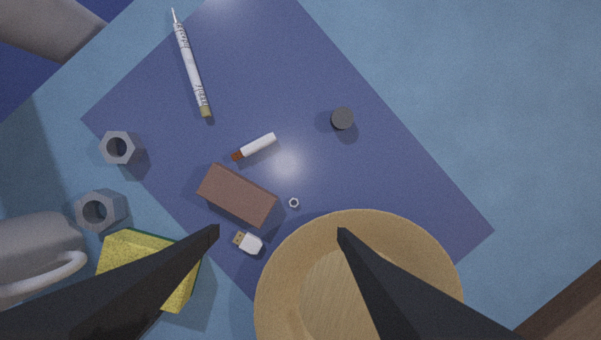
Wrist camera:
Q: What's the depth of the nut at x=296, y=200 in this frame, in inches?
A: 10.3 inches
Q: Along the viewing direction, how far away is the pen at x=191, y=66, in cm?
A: 24.8 centimeters
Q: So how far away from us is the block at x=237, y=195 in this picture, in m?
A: 0.246 meters
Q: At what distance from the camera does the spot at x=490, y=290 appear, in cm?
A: 27.6 centimeters
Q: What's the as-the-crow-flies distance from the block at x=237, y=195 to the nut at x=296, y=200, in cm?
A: 6.1 centimeters
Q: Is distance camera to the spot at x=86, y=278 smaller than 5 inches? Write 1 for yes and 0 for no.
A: 0
